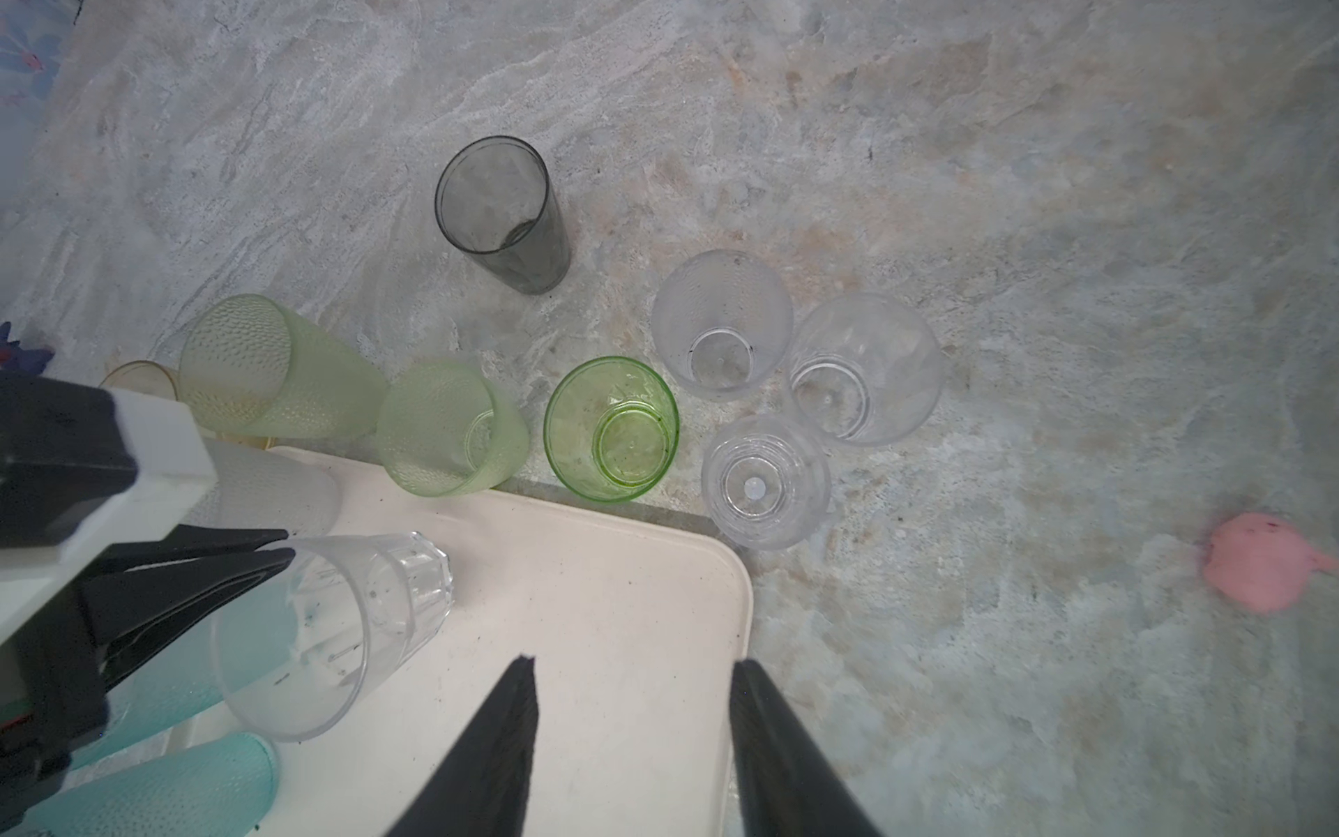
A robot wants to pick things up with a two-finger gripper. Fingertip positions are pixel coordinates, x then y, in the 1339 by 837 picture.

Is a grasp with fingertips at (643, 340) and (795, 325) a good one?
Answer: Yes

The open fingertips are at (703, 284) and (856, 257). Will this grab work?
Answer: No

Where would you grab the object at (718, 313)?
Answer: [[649, 310], [798, 335]]

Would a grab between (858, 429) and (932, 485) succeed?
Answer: No

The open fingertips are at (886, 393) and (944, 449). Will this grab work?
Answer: Yes

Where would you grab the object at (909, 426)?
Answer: [[879, 391], [958, 444]]

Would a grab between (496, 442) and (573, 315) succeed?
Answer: No

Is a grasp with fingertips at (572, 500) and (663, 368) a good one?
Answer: Yes

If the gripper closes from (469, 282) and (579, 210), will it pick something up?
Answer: Yes

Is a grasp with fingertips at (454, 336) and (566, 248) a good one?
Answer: No

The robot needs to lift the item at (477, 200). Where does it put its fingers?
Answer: [[457, 267], [565, 180]]

